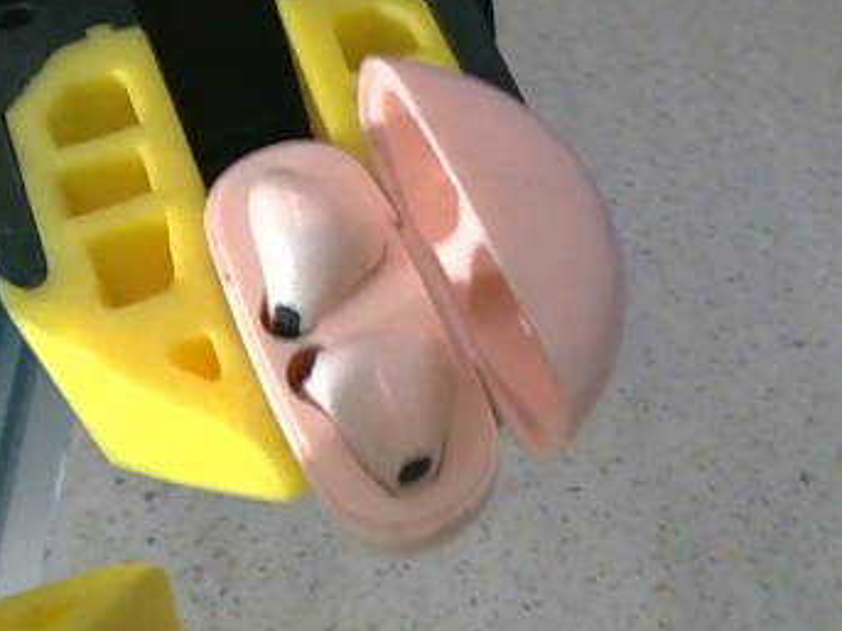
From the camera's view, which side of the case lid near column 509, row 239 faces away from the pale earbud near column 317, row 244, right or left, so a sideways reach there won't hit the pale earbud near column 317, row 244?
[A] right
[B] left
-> A
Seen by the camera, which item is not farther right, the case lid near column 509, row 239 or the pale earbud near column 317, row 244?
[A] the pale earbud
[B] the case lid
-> A
